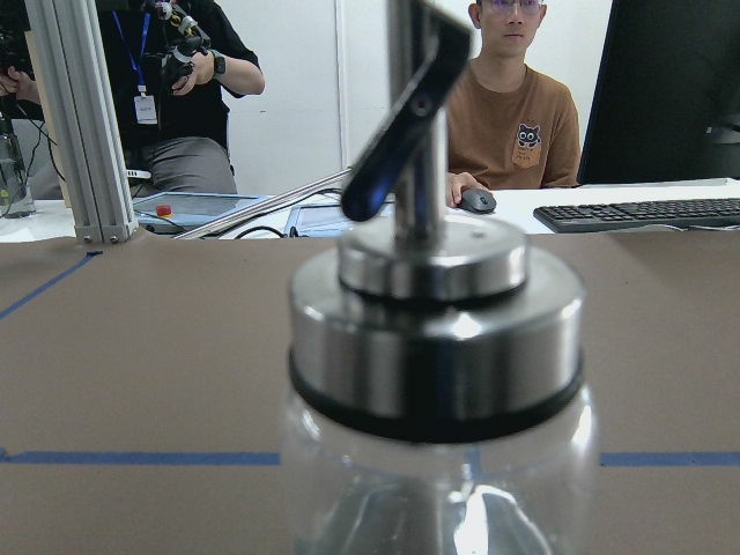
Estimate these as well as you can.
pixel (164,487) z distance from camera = 277 millimetres
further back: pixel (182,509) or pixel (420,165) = pixel (182,509)
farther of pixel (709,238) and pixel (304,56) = pixel (304,56)
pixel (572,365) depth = 88 millimetres
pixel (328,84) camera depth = 2409 millimetres
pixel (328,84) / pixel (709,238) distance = 2047 millimetres
